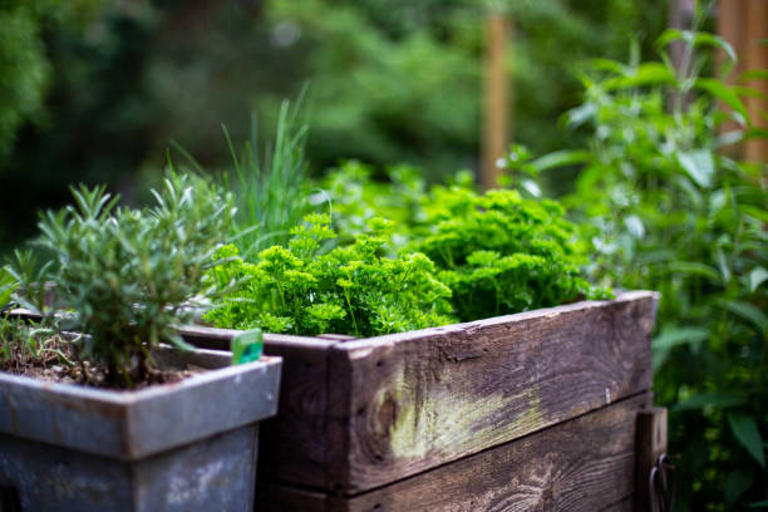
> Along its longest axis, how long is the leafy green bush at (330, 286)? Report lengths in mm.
305mm
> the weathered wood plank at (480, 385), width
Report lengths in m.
0.163m
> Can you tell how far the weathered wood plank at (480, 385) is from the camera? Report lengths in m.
1.402m
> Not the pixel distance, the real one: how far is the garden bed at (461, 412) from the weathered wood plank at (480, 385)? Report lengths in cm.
5.1cm
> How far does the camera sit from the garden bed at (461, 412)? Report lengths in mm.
1371mm
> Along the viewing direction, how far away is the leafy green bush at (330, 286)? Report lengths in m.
1.407m
